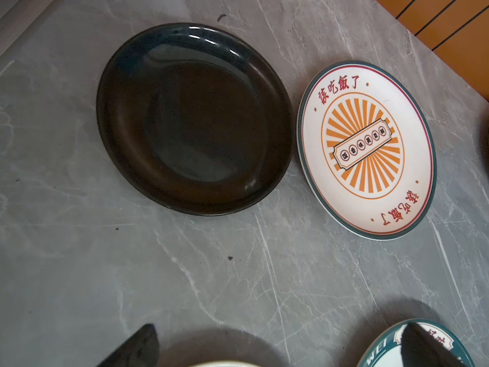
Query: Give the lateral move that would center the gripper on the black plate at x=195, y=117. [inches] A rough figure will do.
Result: 3 inches to the left
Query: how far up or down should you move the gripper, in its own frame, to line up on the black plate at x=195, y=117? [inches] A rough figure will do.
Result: 2 inches up
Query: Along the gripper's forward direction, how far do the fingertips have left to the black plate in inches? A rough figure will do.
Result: 6 inches
